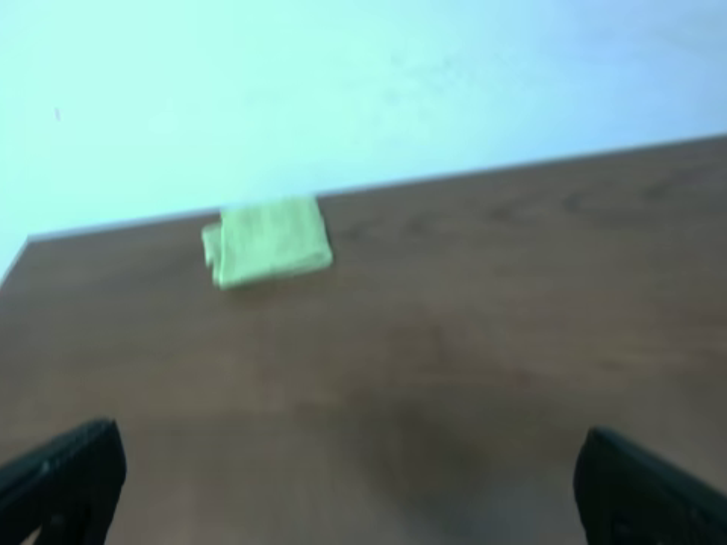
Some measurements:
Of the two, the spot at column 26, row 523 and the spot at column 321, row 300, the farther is the spot at column 321, row 300.
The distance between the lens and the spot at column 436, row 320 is 54.4 centimetres.
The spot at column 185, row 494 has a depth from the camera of 44.3 centimetres.
